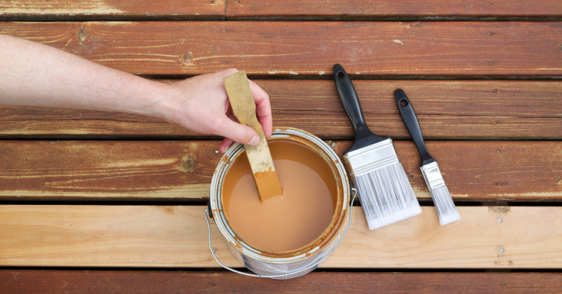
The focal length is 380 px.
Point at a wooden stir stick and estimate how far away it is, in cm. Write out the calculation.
Location: (262, 148)
Opposite edges: (234, 74), (272, 198)
Span in the image = √((272 - 234)² + (198 - 74)²) = 130 px
Actual span ≈ 15.4 cm
Distance from the camera = focal length × actual span / span in the image = 380 × 15.4 / 130 = 45.0 cm
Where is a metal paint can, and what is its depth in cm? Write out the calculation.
Location: (297, 255)
Opposite edges: (245, 273), (330, 148)
Span in the image = √((330 - 245)² + (273 - 148)²) = 151 px
Actual span ≈ 17.7 cm
Distance from the camera = focal length × actual span / span in the image = 380 × 17.7 / 151 = 44.5 cm
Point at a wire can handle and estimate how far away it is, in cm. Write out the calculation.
Location: (286, 273)
Opposite edges: (214, 258), (346, 233)
Span in the image = √((346 - 214)² + (258 - 233)²) = 134 px
Actual span ≈ 18.2 cm
Distance from the camera = focal length × actual span / span in the image = 380 × 18.2 / 134 = 51.6 cm
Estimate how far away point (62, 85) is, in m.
0.45
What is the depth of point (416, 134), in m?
0.56
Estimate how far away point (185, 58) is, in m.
0.60
